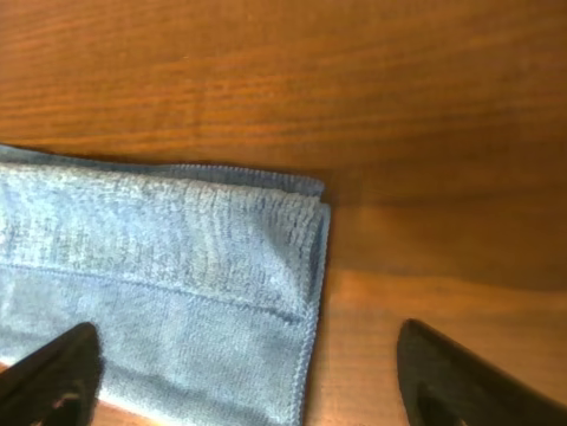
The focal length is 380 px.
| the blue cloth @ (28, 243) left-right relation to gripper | left |
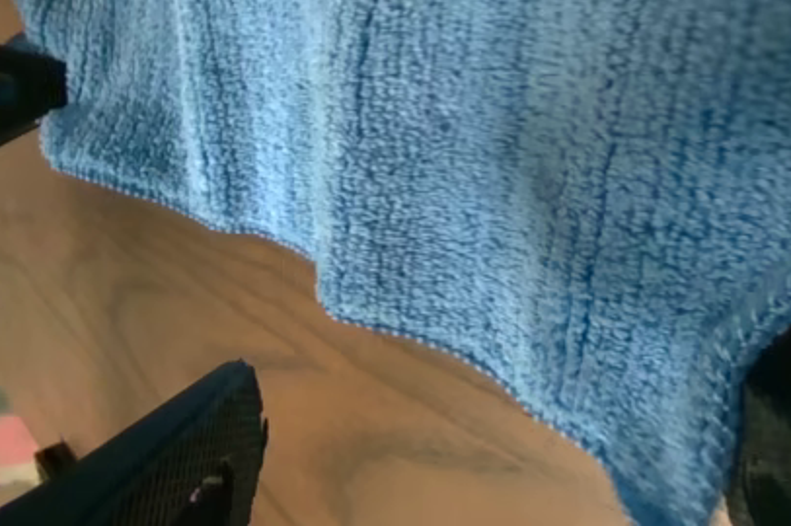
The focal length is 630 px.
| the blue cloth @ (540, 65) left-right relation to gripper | right |
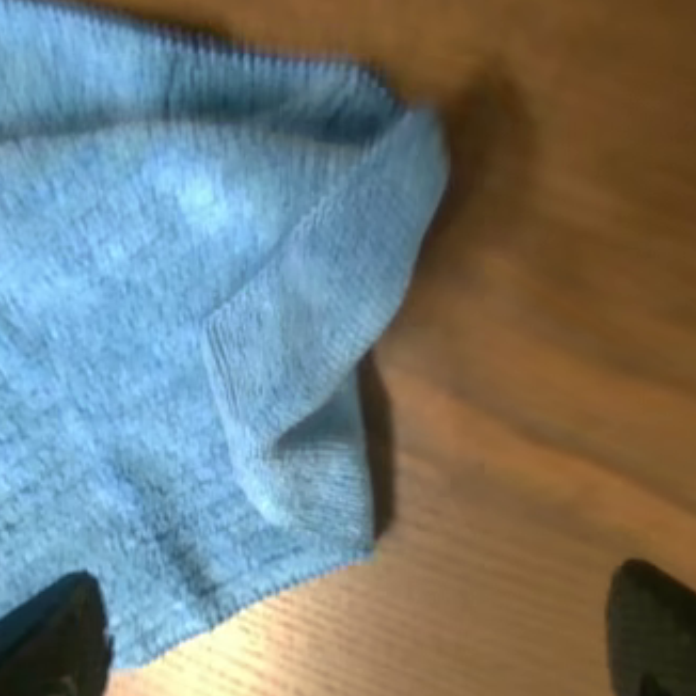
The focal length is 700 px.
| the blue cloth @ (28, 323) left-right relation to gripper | left |
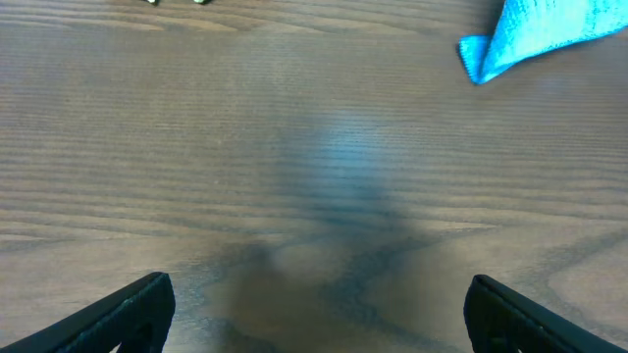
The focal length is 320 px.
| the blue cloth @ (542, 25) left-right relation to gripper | right |
